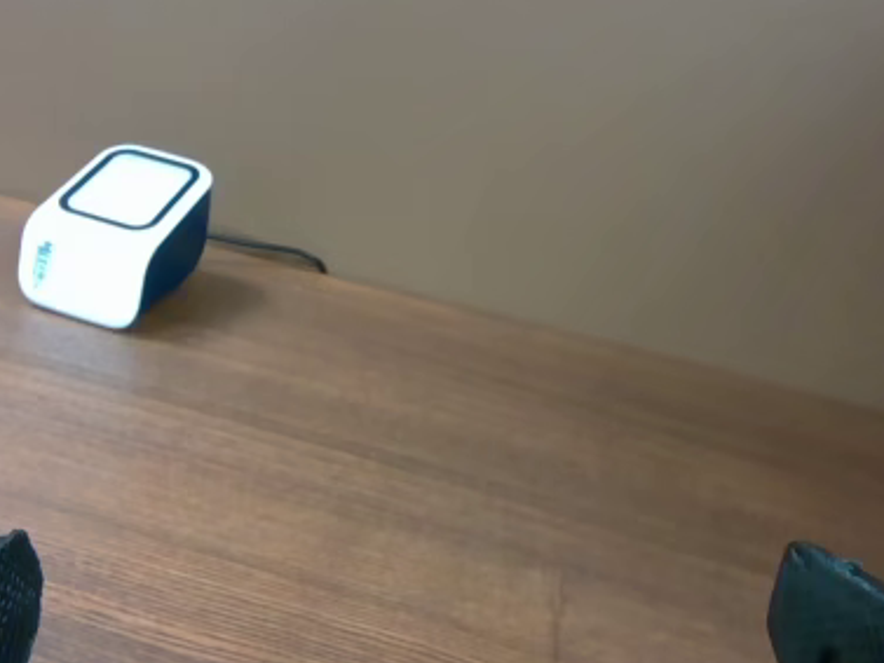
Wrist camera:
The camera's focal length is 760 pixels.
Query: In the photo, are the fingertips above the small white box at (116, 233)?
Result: no
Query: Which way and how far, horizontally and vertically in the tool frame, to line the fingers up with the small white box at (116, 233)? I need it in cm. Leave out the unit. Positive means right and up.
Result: [-19.0, -9.5]
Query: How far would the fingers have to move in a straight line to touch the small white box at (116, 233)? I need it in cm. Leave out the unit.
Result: 44.4
